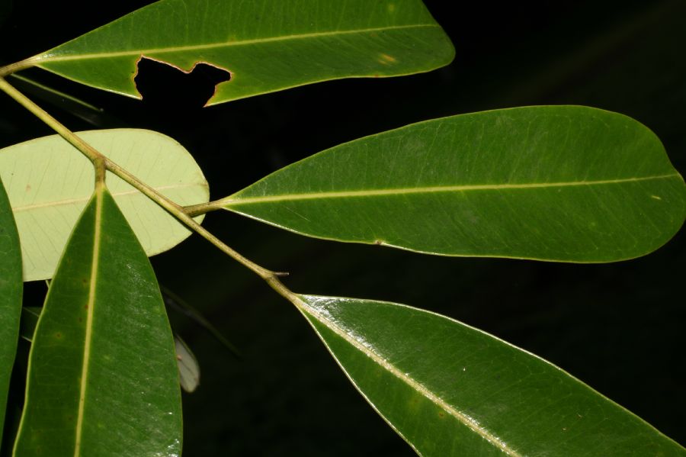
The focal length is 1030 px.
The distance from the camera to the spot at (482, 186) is 16.4 cm.
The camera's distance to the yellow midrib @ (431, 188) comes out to 16.4 cm.
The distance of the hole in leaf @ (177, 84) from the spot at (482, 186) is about 6.7 cm.
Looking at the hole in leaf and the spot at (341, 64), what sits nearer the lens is the spot at (341, 64).
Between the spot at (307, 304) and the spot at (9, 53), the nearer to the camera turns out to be the spot at (307, 304).
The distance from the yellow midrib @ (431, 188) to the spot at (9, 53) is 8.9 cm.
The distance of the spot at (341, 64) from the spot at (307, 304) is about 4.0 cm.
